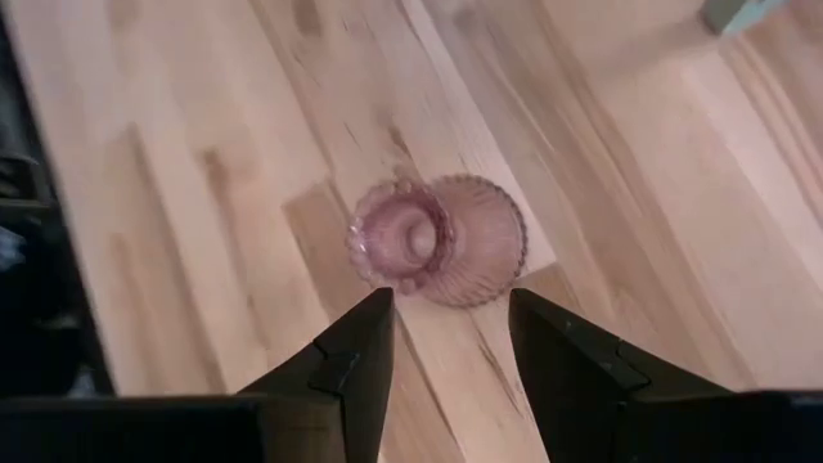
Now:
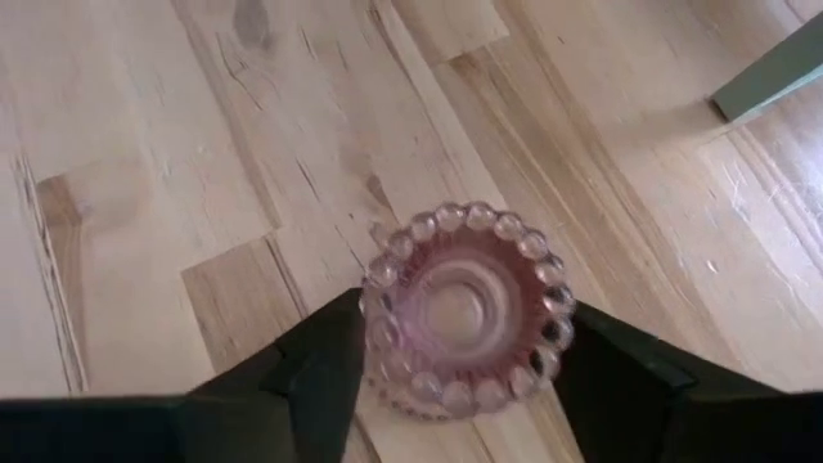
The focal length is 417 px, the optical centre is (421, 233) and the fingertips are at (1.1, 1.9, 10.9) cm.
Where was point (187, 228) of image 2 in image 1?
[281, 177]
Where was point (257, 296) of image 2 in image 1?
[326, 219]
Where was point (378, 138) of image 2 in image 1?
[397, 96]
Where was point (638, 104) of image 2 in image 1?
[624, 31]
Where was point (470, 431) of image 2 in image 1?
[469, 319]
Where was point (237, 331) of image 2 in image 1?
[316, 242]
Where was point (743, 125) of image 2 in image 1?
[740, 33]
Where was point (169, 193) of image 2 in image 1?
[269, 154]
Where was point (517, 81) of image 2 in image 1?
[508, 25]
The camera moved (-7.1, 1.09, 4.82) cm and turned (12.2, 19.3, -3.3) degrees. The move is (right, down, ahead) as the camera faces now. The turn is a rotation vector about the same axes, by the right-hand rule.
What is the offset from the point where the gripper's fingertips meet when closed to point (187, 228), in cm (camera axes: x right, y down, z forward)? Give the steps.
In image 1: (281, 177)
Lens distortion: small
Corrected for the turn = (281, 177) rotated by (-12.2, -19.3, 3.3) degrees = (101, 251)
Disparity in x = 101 - 187 = -86 px
Pixels from centre = 101 - 421 = -320 px
Depth = (focal length * move right - pixels from centre * move ahead) / disparity = (417 * (-7.1) - (-320) * 4.82) / (-86) = (-2960.7 - (-1542.4)) / (-86) = -1418.3 / (-86) = 16.5 cm
Right of the camera = (x - centre x) * depth / focal length = (187 - 421) * 16.5 / 417 = -9.3 cm
Down from the camera = (y - centre y) * depth / focal length = (228 - 233) * 16.5 / 417 = -0.2 cm
Offset = (right, down, depth) - fingertips = (-9.3, -0.2, 16.5) - (1.1, 1.9, 10.9) = (-10.4, -2.1, 5.6) cm
Between the fingers? no
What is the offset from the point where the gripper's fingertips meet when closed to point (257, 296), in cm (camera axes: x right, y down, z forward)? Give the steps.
In image 1: (326, 219)
Lens distortion: small
Corrected for the turn = (326, 219) rotated by (-12.2, -19.3, 3.3) degrees = (154, 303)
Disparity in x = 154 - 257 = -103 px
Pixels from centre = 154 - 421 = -267 px
Depth = (focal length * move right - pixels from centre * move ahead) / disparity = (417 * (-7.1) - (-267) * 4.82) / (-103) = (-2960.7 - (-1286.94)) / (-103) = -1673.76 / (-103) = 16.3 cm
Right of the camera = (x - centre x) * depth / focal length = (257 - 421) * 16.3 / 417 = -6.4 cm
Down from the camera = (y - centre y) * depth / focal length = (296 - 233) * 16.3 / 417 = 2.5 cm
Offset = (right, down, depth) - fingertips = (-6.4, 2.5, 16.3) - (1.1, 1.9, 10.9) = (-7.5, 0.6, 5.4) cm
Between the fingers? no
